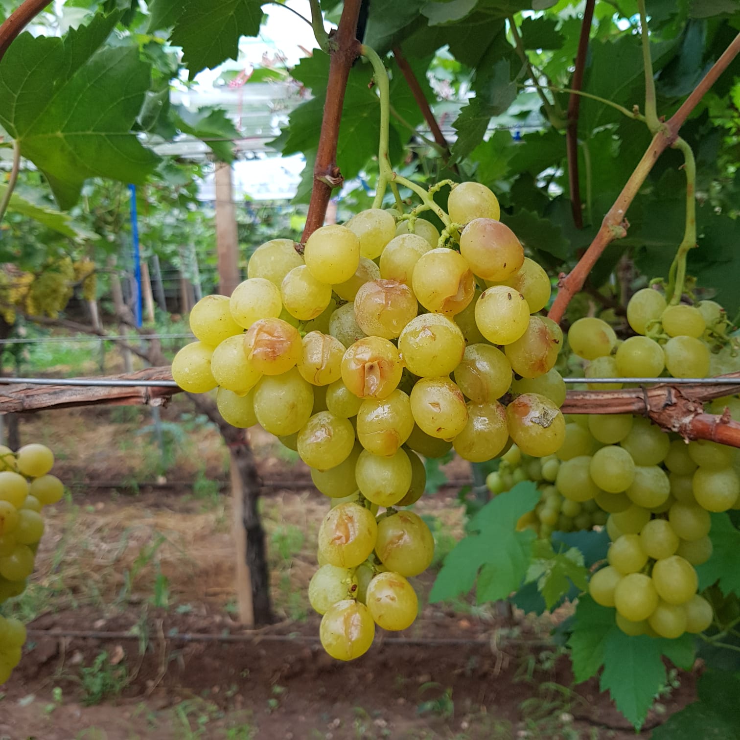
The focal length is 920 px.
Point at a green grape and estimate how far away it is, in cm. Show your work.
Pixel: (443, 281)
Endpoints: (429, 250), (457, 313)
Size in the image = √((457 - 429)² + (313 - 250)²) = 69 px
Actual size ≈ 2.4 cm
Distance from the camera = focal length × actual size / size in the image = 920 × 2.4 / 69 = 32.0 cm
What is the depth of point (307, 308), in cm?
34.0
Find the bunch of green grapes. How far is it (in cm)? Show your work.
Pixel: (383, 379)
Endpoints: (324, 645), (453, 186)
Size in the image = √((453 - 324)² + (645 - 186)²) = 477 px
Actual size ≈ 17.7 cm
Distance from the camera = focal length × actual size / size in the image = 920 × 17.7 / 477 = 34.1 cm
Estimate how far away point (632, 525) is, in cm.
46.1
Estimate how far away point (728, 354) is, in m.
0.45
